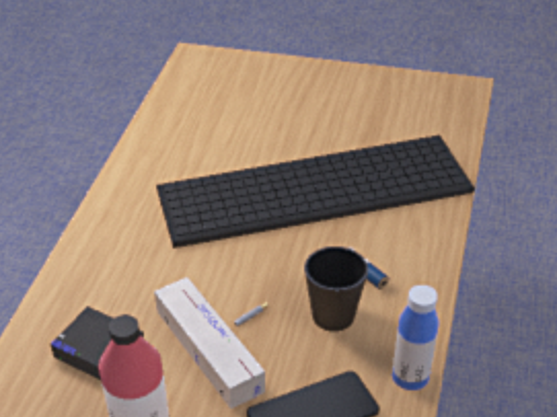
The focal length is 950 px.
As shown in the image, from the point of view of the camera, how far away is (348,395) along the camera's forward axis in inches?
42.58

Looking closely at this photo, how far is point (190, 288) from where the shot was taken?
1.172 meters

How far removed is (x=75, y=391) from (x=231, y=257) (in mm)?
291

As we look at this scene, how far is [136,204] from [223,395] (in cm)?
38.1

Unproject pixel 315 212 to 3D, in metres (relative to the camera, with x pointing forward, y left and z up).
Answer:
(1.320, -0.050, -0.007)

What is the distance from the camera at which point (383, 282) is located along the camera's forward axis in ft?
3.987

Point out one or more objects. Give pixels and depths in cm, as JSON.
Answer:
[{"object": "box", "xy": [210, 344], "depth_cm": 110.1}, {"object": "cup", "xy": [336, 272], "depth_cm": 118.0}, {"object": "bottle", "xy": [134, 393], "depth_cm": 93.9}]

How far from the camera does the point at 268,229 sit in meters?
1.307

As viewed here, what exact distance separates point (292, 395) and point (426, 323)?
17.7 centimetres

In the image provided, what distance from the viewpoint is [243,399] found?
1.078m

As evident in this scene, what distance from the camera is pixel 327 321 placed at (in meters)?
1.154

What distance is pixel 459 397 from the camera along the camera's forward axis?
6.442 ft

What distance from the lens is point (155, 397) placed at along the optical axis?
0.961 m

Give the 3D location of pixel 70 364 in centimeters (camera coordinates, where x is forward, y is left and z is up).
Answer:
(112.2, 25.2, -18.9)

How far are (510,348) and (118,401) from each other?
51.38 inches
